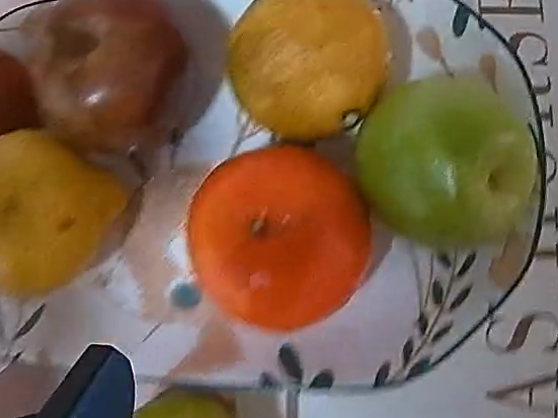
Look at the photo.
Q1. need width of the green fruit near (x=446, y=158)
In metres, please.
A1. 0.056

Q2. Roughly how far is the green fruit near (x=446, y=158) from the lemon near (x=35, y=213) in the actual scene? In metres, please.
A2. 0.138

